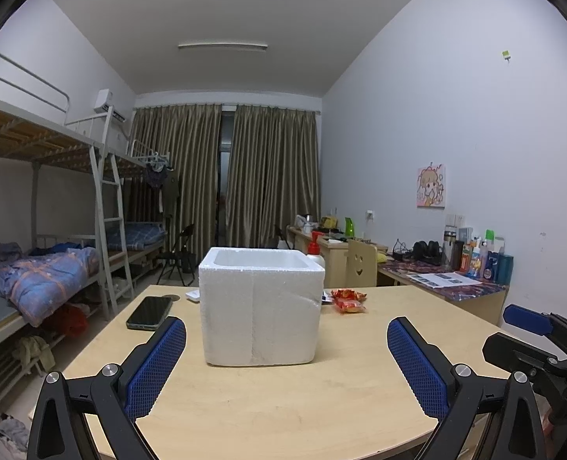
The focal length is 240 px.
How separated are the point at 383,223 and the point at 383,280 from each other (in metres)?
1.062

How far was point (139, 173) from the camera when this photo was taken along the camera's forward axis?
9.415ft

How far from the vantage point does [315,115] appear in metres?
3.897

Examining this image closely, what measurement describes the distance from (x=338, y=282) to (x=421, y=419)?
1728mm

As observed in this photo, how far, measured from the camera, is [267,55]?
2680 mm

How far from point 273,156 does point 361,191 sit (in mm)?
1785

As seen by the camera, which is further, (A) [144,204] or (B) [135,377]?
(A) [144,204]

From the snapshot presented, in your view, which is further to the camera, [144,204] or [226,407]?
[144,204]

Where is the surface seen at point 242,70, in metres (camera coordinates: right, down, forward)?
(-0.619, -2.444, 3.048)

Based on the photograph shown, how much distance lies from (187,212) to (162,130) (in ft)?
4.975

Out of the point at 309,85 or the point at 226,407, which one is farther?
the point at 309,85

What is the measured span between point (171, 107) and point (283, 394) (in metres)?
4.388

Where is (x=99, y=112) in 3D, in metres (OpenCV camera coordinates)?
(-2.508, -1.681, 2.287)

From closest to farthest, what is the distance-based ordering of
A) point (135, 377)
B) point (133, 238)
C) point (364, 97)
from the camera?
point (135, 377) < point (364, 97) < point (133, 238)

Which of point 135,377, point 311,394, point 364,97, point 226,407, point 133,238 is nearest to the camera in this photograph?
point 135,377

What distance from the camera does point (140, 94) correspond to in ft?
10.915

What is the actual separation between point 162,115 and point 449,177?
4.132 metres

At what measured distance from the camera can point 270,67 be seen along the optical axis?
2988mm

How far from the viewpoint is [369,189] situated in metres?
2.356

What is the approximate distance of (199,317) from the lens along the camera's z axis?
491 millimetres

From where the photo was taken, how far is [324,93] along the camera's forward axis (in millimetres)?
3713

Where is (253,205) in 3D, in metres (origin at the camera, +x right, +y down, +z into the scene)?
(-0.476, -0.380, 3.767)

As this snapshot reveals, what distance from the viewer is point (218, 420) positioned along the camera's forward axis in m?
0.208
